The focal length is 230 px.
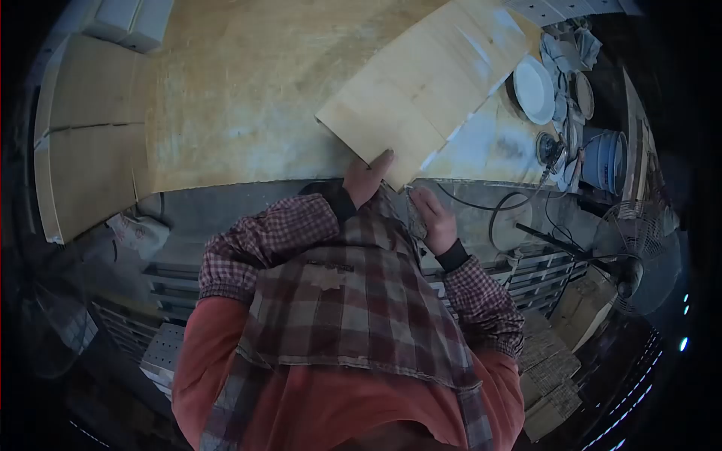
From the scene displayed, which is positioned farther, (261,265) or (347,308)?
(261,265)

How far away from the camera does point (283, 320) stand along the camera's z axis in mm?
180

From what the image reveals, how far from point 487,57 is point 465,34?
60 mm

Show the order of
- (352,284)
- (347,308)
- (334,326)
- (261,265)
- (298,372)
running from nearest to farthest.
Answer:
1. (298,372)
2. (334,326)
3. (347,308)
4. (352,284)
5. (261,265)

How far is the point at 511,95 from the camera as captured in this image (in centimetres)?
46.3

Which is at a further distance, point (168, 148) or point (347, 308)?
point (168, 148)

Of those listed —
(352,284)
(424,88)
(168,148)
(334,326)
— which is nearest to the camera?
(334,326)

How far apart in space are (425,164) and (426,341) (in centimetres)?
27.9

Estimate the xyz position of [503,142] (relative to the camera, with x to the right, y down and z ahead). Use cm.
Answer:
(40.2, -20.0, 49.8)

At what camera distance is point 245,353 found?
0.458 ft

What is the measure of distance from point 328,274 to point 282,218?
116 mm

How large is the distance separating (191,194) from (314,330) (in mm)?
1273

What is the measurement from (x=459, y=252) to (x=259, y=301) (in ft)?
1.052

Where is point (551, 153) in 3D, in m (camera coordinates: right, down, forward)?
(0.585, -0.187, 0.474)

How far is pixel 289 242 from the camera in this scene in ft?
0.986

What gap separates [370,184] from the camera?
354mm

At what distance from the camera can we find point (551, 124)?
497 mm

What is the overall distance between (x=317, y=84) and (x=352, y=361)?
18.63 inches

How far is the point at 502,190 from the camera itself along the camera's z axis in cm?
123.7

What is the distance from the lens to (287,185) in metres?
1.112

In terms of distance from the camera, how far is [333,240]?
0.362 m

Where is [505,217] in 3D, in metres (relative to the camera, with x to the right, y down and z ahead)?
(1.022, 0.001, 1.300)

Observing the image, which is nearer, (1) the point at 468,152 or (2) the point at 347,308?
(2) the point at 347,308
